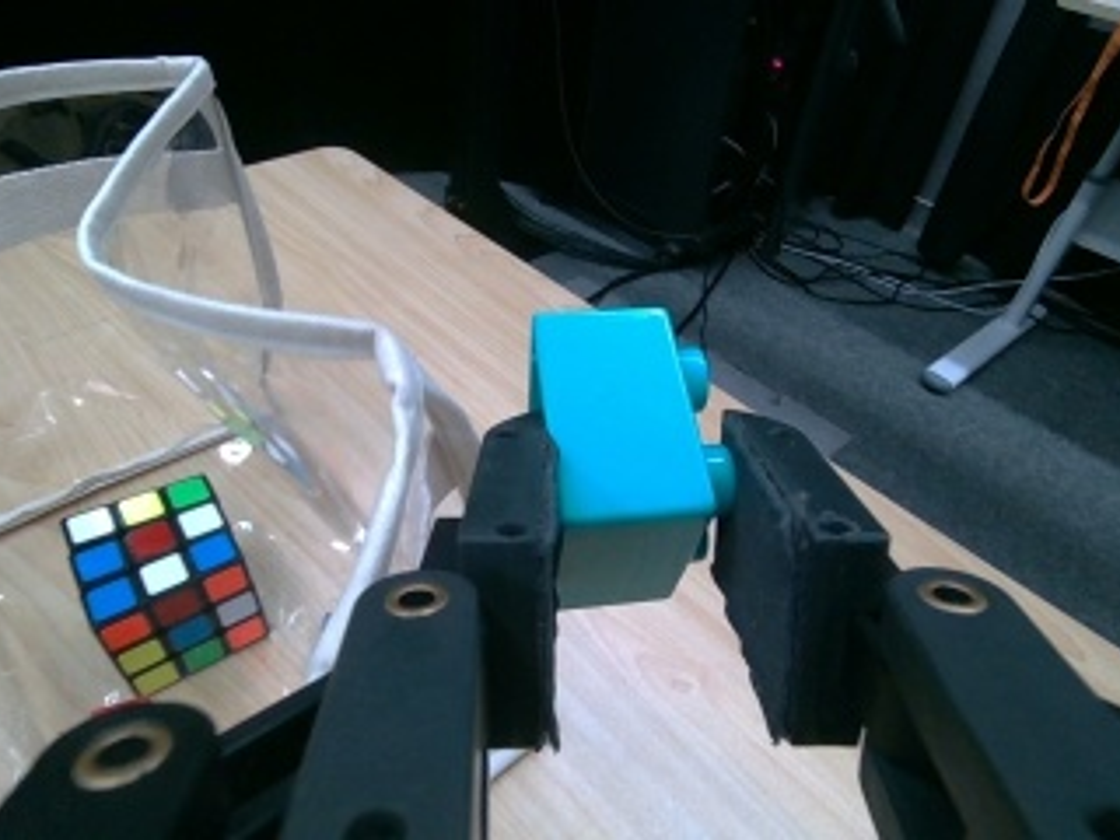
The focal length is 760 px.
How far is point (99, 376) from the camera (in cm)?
44.1
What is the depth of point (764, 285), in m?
1.81
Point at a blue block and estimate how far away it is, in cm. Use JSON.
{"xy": [617, 393], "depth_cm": 8.8}
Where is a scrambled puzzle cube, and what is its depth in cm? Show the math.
Position in the image: (159, 568)
Opposite edges: (126, 501), (200, 666)
Size in the image = √((200 - 126)² + (666 - 501)²) = 181 px
Actual size ≈ 7.4 cm
Depth = focal length · actual size / size in the image = 760 · 7.4 / 181 = 31.1 cm
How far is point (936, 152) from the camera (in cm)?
193.2
